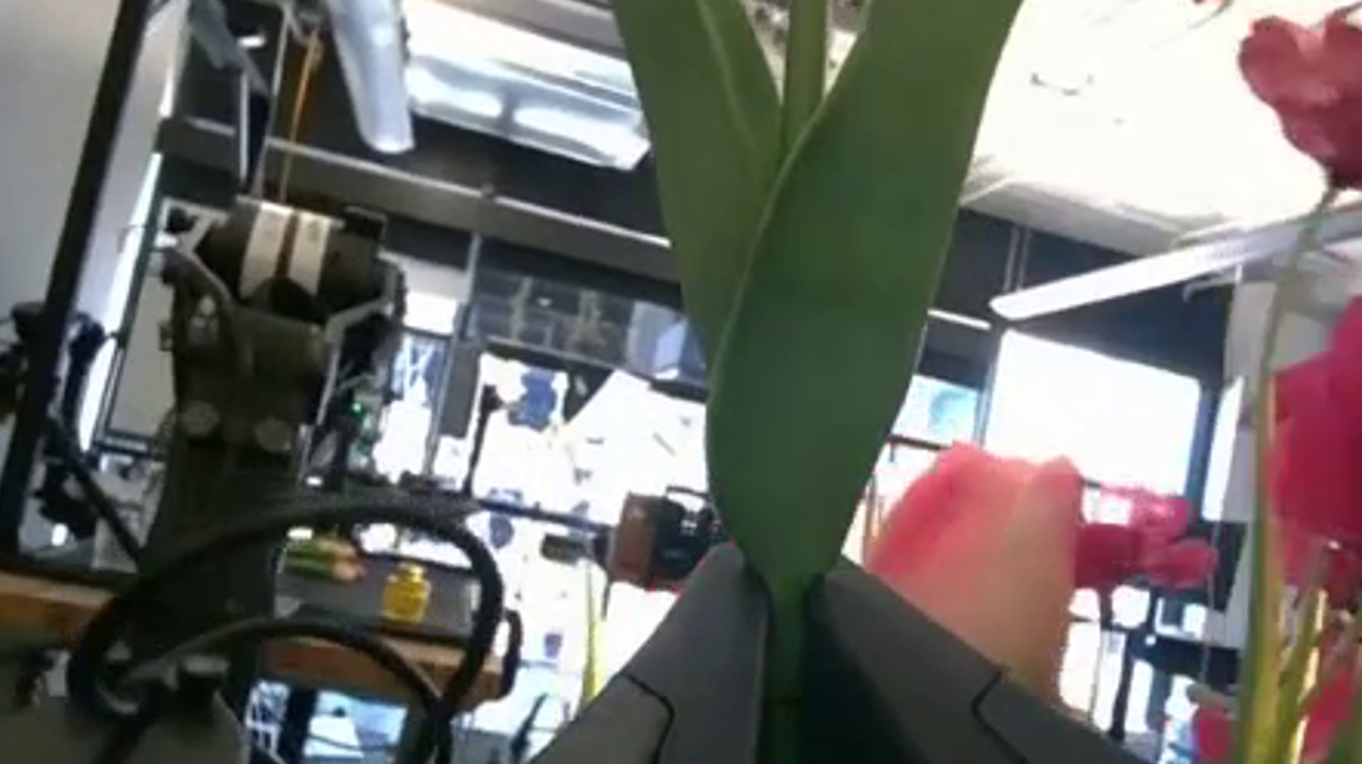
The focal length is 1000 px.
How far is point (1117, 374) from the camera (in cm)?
494.7
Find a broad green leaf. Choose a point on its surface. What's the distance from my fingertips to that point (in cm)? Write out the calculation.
Where the fingertips would meet: at (797, 598), depth ≈ 10.9 cm
Broad green leaf: at (818, 349), depth ≈ 10.1 cm
Forward = object depth − fingertip depth = 10.1 − 10.9 = -0.8 cm
Right of the fingertips ≈ 0.1 cm
Down from the fingertips ≈ -2.6 cm
Total distance = √(forward² + right² + down²) = √((-0.8)² + 0.1² + (-2.6)²) = 2.7 cm
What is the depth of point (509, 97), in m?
4.262
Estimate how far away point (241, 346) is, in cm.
35.3
